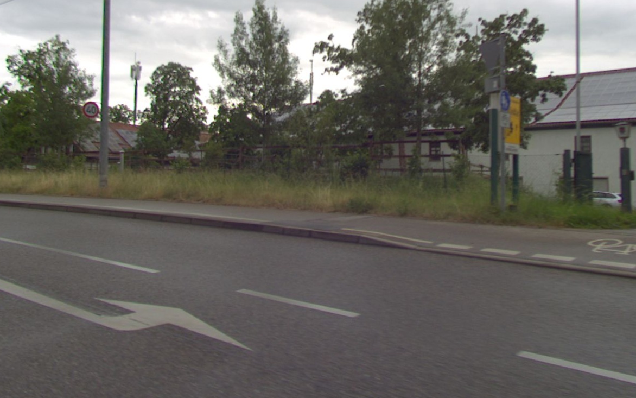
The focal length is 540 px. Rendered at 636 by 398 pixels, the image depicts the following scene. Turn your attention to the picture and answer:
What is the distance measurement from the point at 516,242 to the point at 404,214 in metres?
3.68

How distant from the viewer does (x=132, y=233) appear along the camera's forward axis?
10.2 meters

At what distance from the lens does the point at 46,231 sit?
10892 millimetres

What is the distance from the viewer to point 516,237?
8739mm

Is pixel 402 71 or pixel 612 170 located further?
pixel 612 170

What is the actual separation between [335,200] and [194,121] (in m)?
50.5

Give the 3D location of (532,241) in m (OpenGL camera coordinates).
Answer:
(3.29, -0.62, -8.43)

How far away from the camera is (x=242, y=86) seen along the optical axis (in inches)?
866

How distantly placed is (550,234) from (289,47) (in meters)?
16.4

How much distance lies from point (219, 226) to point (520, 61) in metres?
28.0

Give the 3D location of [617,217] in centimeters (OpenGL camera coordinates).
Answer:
(581, -34, -1061)

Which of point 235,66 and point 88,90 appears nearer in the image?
point 235,66

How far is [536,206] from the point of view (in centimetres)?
1058

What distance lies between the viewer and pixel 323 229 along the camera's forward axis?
9.38m

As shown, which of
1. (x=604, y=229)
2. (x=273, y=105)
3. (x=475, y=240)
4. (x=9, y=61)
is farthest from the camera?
(x=9, y=61)

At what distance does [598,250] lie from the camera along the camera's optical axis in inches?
296

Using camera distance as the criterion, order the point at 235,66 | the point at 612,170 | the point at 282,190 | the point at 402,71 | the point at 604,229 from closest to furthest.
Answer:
the point at 604,229 → the point at 282,190 → the point at 402,71 → the point at 235,66 → the point at 612,170

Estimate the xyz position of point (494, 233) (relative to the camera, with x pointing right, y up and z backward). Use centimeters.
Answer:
(300, -55, -931)

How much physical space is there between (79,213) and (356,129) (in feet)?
120

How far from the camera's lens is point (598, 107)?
48683 millimetres

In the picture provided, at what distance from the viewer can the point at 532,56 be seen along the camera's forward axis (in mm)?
29041

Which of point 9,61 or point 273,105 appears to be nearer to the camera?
point 273,105

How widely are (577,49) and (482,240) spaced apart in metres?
7.35
